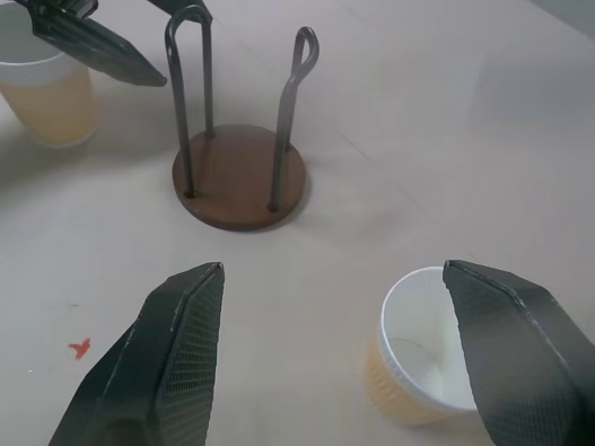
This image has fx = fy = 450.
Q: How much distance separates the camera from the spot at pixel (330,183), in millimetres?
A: 375 mm
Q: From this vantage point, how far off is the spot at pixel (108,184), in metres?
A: 0.343 m
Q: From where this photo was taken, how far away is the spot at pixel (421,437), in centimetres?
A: 26.8 cm
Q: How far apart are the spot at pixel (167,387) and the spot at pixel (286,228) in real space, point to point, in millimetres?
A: 280 mm
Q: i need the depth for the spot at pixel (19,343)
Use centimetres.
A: 26.5 cm
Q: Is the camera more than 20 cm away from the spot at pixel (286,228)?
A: yes
